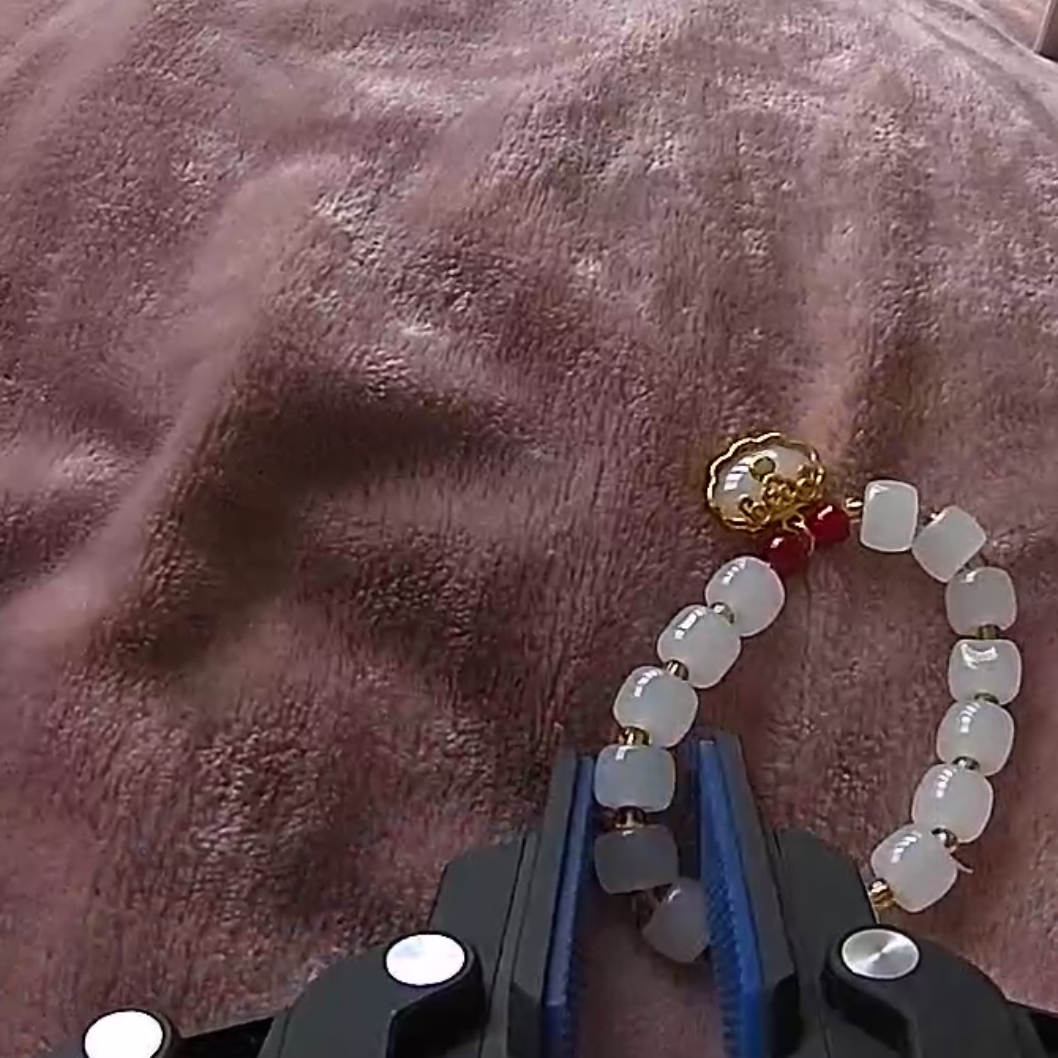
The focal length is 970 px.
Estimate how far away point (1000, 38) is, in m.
0.26
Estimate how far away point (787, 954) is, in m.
0.08
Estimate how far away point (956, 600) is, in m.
0.13
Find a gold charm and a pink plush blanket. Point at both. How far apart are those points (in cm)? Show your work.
Gold charm: at (763, 482), depth ~ 14.1 cm
Pink plush blanket: at (97, 496), depth ~ 12.0 cm
Difference across the image ~ 9.3 cm
Depth difference = 14.1 - 12.0 = 2.1 cm
Distance = sqrt(difference across the image**2 + depth difference**2) = sqrt(9.3**2 + 2.1**2) = 9.5 cm
